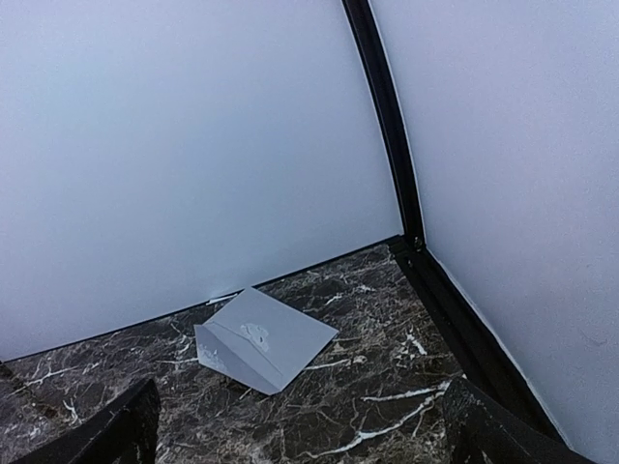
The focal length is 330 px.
Please tell me the depth of the light-grey envelope @ [267, 339] as seen from the camera. I need it in cm. Tell me briefly.
It's roughly 45.5 centimetres from the lens.

Please tell me the depth of pixel [118, 333] as seen from the camera. I need it in cm. Tell me briefly.
It's roughly 58.9 centimetres from the lens.

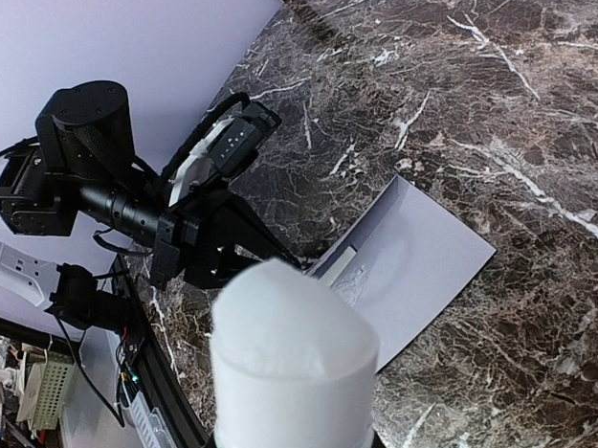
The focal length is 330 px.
Please tell me the depth of the envelope @ [416, 258] as seen from the camera. I need it in cm. Tell me briefly.
It's roughly 23.0 centimetres from the lens.

Please tell me the depth of pixel [283, 88] as seen from the camera. I need it in cm. Tell me briefly.
It's roughly 45.6 centimetres from the lens.

